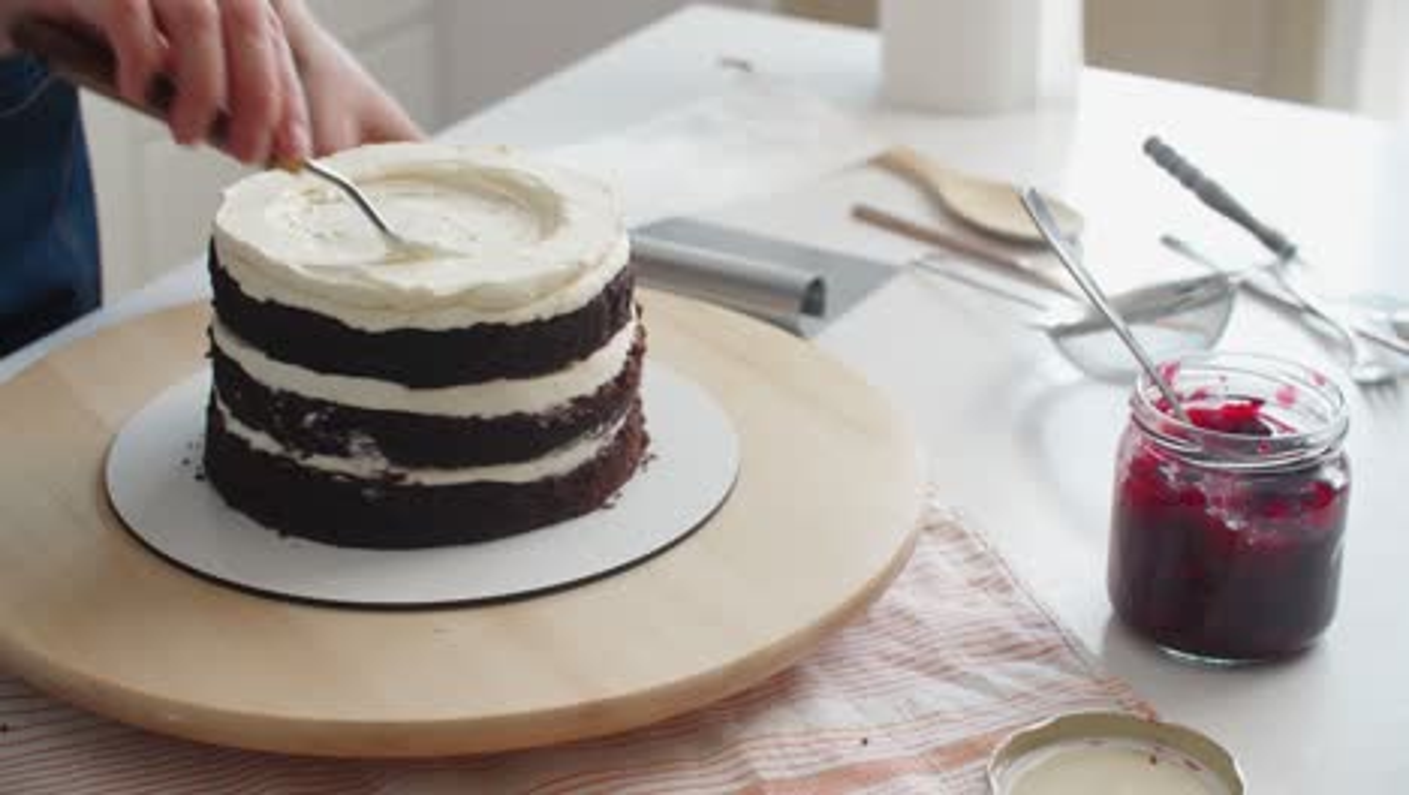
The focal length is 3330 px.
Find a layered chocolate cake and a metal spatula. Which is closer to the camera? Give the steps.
Layered chocolate cake: pixel (423, 350), depth ~ 117.7 cm
Metal spatula: pixel (161, 94), depth ~ 130.8 cm
Depths: 117.7 < 130.8
Closer to the camera: layered chocolate cake
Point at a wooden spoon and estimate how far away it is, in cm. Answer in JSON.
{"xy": [976, 197], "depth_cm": 156.7}
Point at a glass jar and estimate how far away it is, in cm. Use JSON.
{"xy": [1232, 510], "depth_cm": 114.7}
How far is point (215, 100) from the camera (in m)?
1.288
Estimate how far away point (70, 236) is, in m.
1.570
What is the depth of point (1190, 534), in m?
1.152
